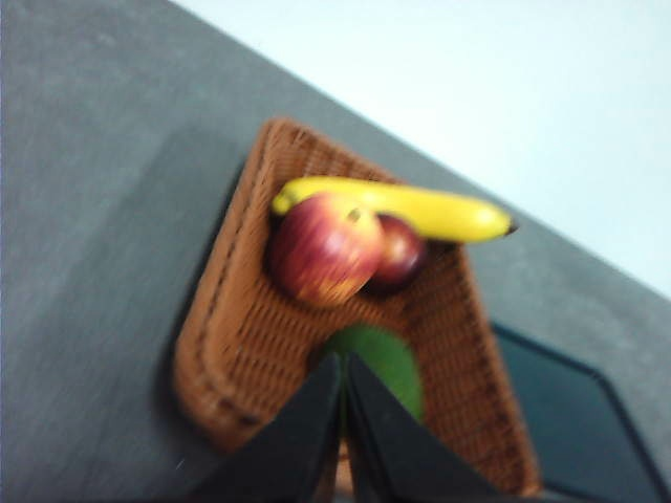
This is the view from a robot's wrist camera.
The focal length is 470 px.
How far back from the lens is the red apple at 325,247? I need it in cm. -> 28.9 centimetres from the camera.
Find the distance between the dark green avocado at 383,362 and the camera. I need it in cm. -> Somewhere near 24.9 centimetres.
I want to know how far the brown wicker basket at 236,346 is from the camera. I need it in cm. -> 27.0 centimetres, roughly.
